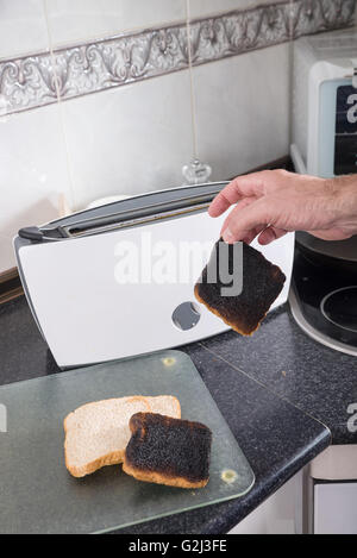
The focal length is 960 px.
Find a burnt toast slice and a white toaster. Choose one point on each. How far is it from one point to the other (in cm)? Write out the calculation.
Burnt toast slice: pixel (250, 295), depth ≈ 115.9 cm
White toaster: pixel (114, 251), depth ≈ 112.2 cm
Difference in the image plane ≈ 17.0 cm
Depth difference = 115.9 − 112.2 = 3.7 cm
Straight-line distance = √(difference in the image plane² + depth difference²) = √(17.0² + 3.7²) = 17.4 cm
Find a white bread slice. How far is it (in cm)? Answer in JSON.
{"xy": [107, 430], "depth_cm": 107.3}
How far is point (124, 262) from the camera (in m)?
1.128
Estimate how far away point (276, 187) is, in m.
1.108
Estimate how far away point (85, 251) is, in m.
1.111
